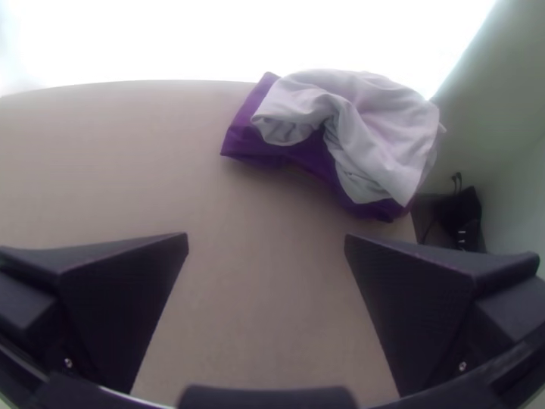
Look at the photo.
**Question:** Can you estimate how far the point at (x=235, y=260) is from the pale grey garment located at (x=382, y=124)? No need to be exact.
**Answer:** 10 inches.

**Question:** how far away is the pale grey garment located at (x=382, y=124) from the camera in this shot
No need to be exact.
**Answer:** 12 inches.

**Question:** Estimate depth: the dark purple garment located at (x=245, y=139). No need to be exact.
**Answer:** 13 inches.

